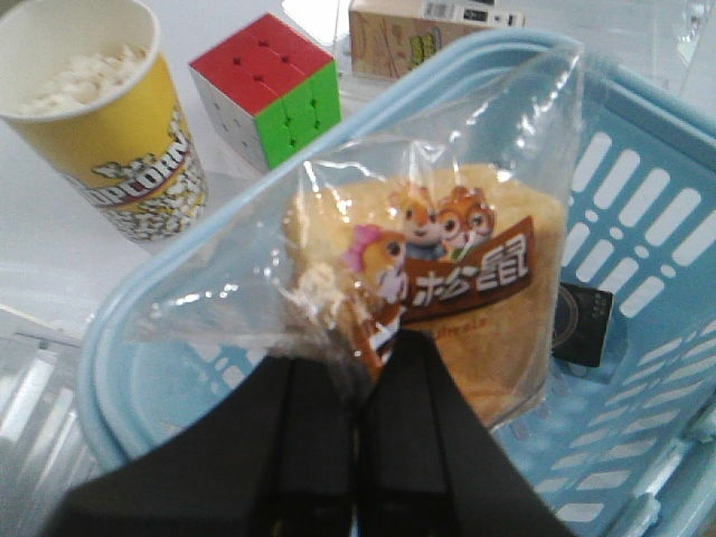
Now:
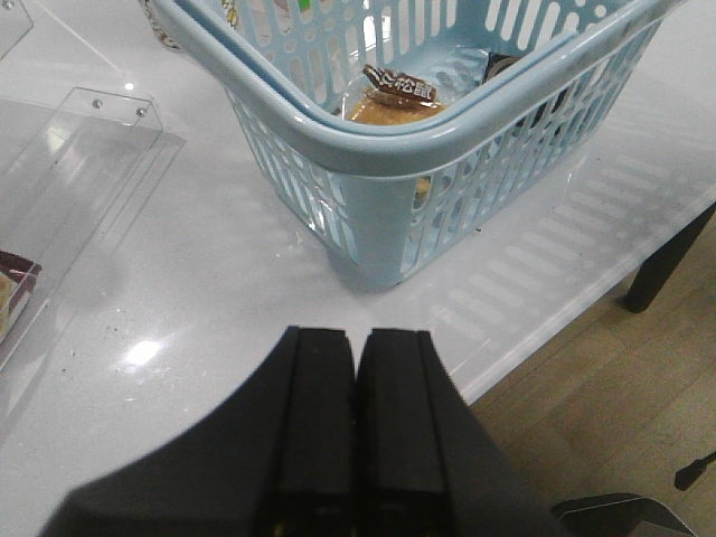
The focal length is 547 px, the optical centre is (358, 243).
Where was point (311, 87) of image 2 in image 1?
hidden
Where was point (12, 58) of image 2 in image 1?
out of view
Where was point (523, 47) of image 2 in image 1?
hidden
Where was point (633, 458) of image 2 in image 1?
hidden
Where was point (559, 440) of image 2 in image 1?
hidden
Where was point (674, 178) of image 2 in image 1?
out of view
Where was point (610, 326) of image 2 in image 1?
hidden
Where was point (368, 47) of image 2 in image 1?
hidden
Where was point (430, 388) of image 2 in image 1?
on the gripper
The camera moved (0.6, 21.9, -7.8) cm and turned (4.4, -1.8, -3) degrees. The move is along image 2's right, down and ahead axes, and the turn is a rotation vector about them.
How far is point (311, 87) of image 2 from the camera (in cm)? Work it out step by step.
In image 1: hidden, so can't triangulate
Depth by eye ≈ 45.1 cm
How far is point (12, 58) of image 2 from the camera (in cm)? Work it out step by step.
In image 1: out of view, so can't triangulate
Depth by eye ≈ 57.1 cm
